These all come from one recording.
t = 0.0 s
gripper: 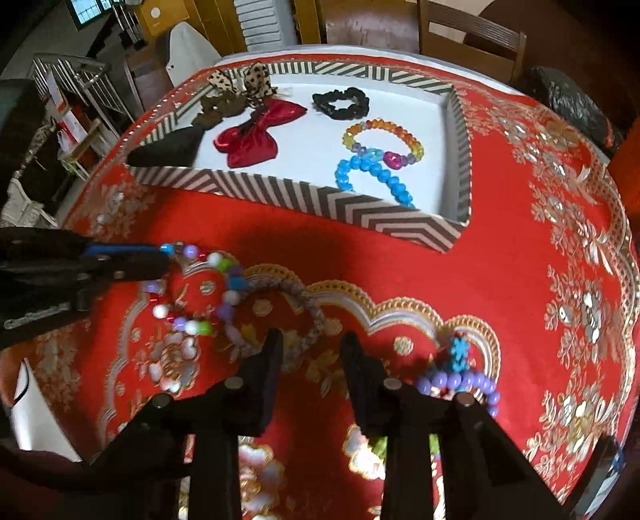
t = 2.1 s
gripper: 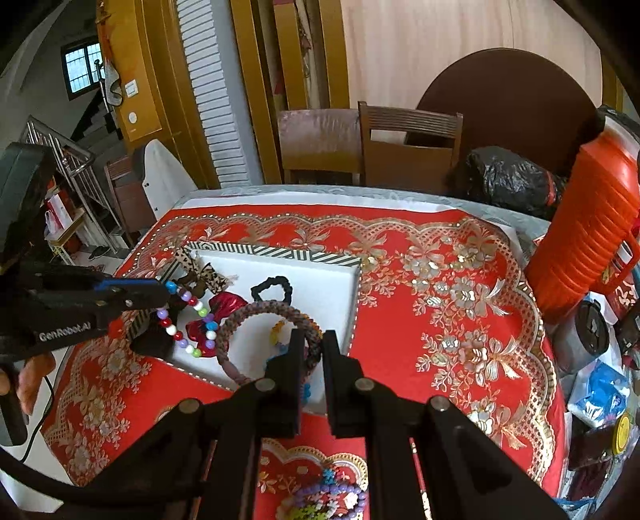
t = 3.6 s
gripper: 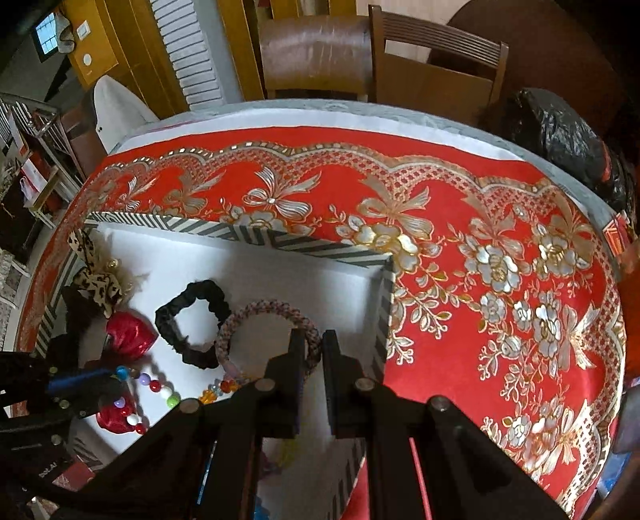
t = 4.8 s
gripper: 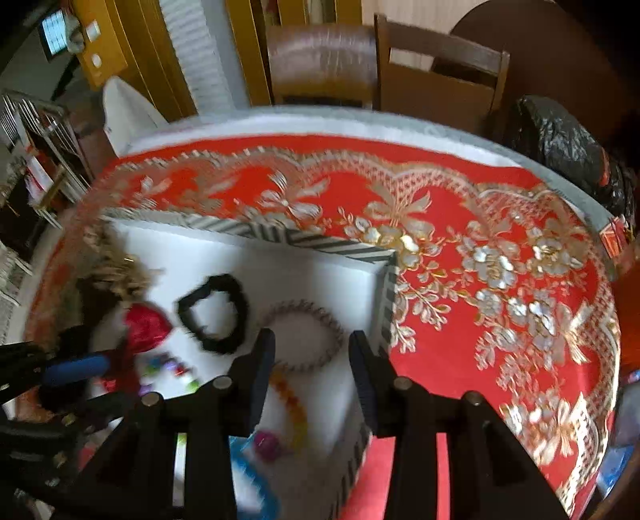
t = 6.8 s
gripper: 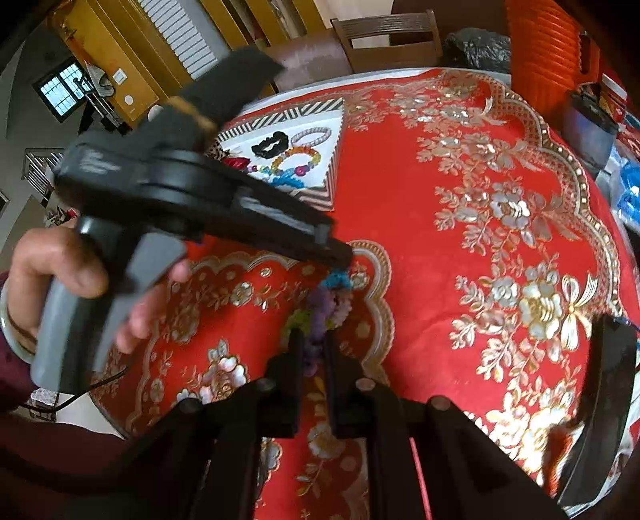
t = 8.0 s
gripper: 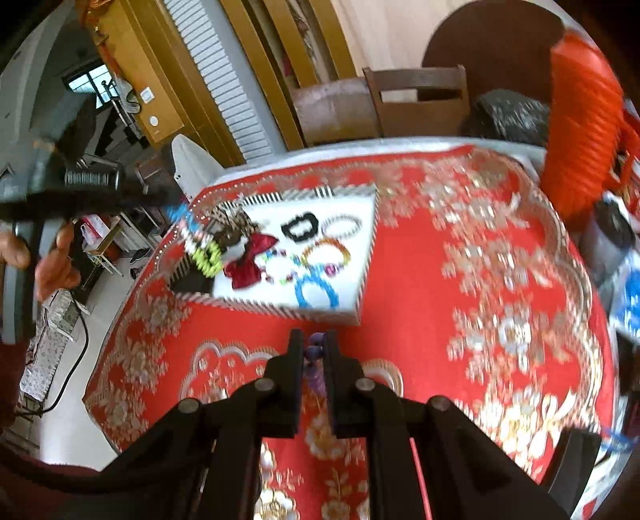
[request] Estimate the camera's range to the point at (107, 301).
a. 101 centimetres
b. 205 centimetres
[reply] b.
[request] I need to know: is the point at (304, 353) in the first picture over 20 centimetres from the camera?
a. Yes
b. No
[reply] b.
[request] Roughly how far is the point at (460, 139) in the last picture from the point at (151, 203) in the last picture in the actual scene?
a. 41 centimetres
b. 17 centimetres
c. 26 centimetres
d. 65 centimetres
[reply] d.
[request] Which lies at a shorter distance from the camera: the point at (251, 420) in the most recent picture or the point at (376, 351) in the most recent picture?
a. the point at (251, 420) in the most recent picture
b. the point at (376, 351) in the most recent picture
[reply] a.
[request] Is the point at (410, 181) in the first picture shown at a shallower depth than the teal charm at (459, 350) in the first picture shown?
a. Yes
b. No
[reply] b.
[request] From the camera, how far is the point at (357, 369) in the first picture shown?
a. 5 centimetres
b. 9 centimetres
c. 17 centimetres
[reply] b.
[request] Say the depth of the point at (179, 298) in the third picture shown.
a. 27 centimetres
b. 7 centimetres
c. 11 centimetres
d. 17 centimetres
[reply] d.
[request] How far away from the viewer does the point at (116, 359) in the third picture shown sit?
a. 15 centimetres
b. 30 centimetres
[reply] a.
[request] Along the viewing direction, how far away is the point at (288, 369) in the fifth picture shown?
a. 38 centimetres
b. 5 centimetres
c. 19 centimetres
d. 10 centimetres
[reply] d.
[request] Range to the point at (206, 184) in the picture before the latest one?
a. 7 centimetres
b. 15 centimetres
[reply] a.
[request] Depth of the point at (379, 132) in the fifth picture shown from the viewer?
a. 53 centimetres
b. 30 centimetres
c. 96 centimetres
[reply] b.
